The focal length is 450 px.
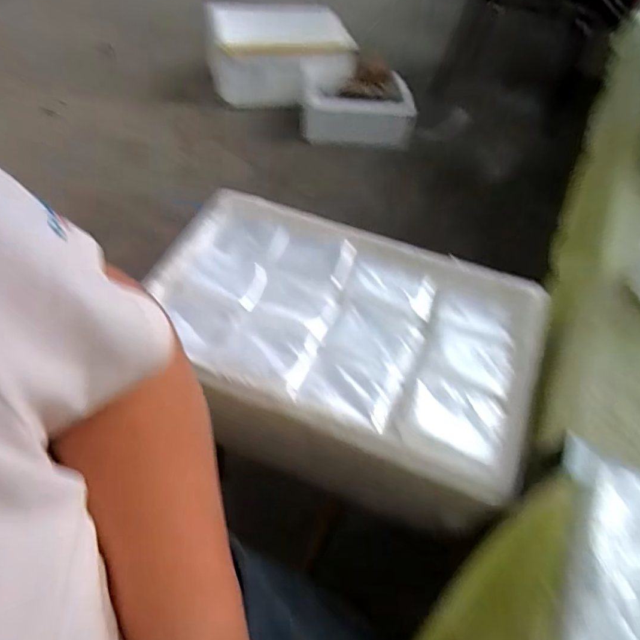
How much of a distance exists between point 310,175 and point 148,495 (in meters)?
1.786

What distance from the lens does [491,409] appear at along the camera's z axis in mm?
436

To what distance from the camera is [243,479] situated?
564mm

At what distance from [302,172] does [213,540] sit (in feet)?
5.925

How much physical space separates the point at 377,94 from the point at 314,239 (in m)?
1.447

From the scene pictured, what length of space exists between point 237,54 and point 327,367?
179.8cm

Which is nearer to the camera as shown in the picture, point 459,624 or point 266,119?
point 459,624

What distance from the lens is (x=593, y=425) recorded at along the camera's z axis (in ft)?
1.300

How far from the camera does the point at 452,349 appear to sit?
1.575 feet

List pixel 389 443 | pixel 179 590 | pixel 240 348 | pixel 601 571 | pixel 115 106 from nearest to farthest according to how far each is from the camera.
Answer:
1. pixel 179 590
2. pixel 601 571
3. pixel 389 443
4. pixel 240 348
5. pixel 115 106

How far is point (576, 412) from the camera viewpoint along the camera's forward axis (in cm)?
40.9

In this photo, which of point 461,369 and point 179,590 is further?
point 461,369

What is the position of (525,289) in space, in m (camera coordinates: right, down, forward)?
(0.226, -0.031, 0.533)

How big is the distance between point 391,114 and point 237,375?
1659 mm

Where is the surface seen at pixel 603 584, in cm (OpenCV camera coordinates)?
(17.5, 16.5, 28.3)

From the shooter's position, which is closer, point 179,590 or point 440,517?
point 179,590

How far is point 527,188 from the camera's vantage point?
1.781m

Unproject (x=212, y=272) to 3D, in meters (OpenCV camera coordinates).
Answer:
(-0.123, -0.053, 0.512)

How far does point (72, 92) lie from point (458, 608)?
2.030 m

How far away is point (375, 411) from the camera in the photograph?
0.422 meters

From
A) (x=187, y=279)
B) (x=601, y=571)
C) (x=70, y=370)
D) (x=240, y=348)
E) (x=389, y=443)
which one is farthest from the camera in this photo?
(x=187, y=279)

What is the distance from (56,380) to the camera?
18.5 cm

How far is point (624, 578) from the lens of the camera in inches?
11.26
